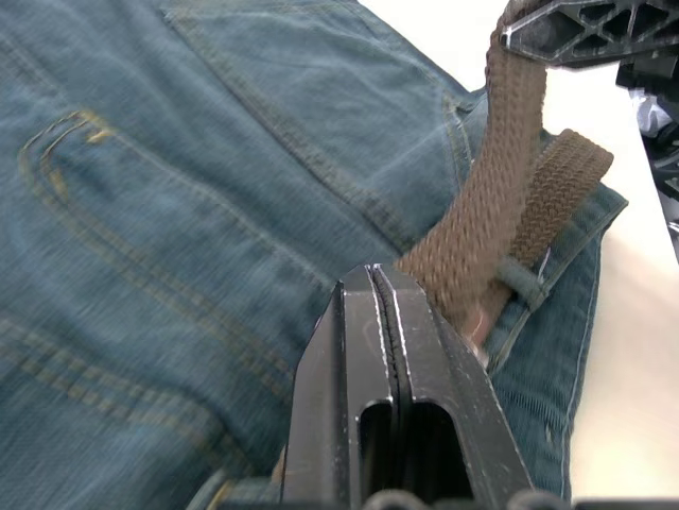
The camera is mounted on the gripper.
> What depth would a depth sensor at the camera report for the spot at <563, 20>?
From where the picture was taken, the spot at <563, 20> is about 135 millimetres away.
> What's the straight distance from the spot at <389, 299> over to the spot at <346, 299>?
In the real scene, the spot at <389, 299> and the spot at <346, 299> are separated by 8 millimetres, point to point.
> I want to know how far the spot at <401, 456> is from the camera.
The distance from the camera to the spot at <401, 456> is 62 millimetres.
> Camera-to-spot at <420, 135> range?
By my estimate, the spot at <420, 135> is 218 millimetres from the camera.
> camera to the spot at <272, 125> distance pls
The estimated depth of the spot at <272, 125> from the camera is 189 millimetres.
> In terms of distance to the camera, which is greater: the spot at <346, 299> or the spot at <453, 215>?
Between the spot at <453, 215> and the spot at <346, 299>, the one that lies farther from the camera is the spot at <453, 215>.
